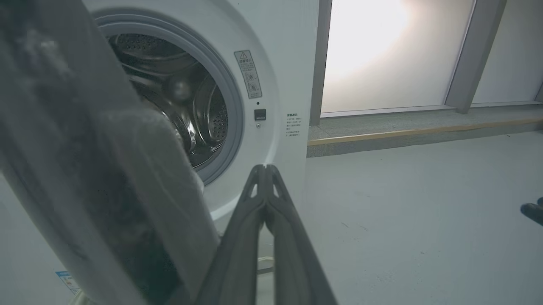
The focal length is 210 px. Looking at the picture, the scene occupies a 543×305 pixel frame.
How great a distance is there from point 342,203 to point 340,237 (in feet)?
0.68

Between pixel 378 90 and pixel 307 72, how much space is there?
1.47 metres

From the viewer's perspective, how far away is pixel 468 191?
3.280 ft

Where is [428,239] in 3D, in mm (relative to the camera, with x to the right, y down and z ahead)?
(590, 331, 747)

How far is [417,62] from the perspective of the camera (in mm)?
1496

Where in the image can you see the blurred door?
[106,178]

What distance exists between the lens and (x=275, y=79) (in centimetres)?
36.6

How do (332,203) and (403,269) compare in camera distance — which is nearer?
(403,269)

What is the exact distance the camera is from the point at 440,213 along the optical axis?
865mm

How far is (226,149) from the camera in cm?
41.8

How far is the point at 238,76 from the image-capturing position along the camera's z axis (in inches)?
14.44

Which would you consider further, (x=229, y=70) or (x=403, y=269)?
(x=403, y=269)

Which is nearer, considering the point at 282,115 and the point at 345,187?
the point at 282,115

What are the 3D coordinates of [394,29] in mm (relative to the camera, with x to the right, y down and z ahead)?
(864, -832, 1383)

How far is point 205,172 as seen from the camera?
1.457 feet

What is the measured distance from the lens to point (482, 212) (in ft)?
2.83

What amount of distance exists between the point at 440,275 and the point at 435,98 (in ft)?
5.24

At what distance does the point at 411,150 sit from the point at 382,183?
56.4 centimetres
